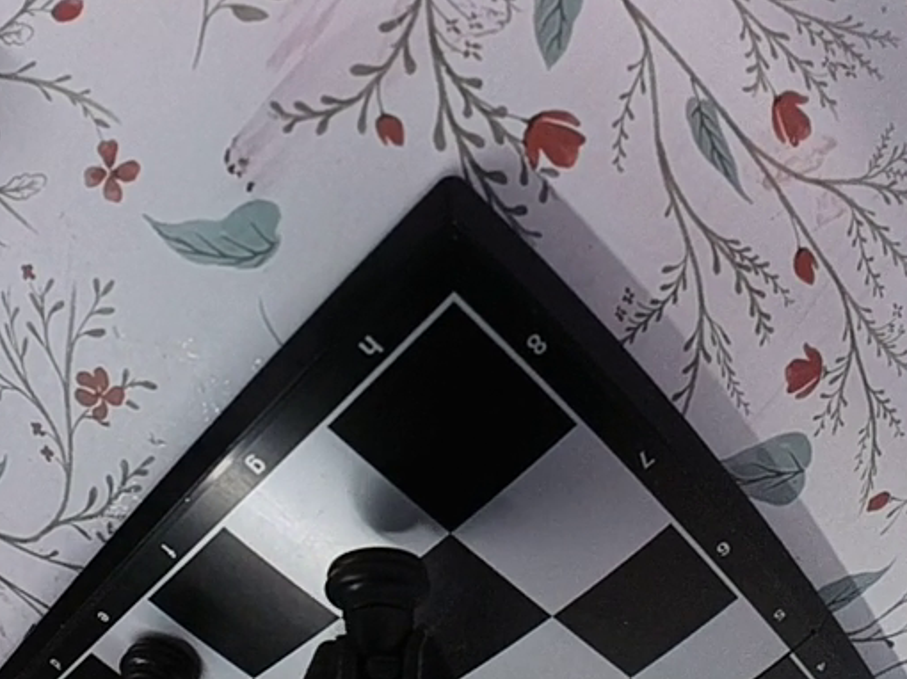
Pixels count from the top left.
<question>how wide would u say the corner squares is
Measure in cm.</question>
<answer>3.1</answer>
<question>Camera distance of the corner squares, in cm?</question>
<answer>10.5</answer>
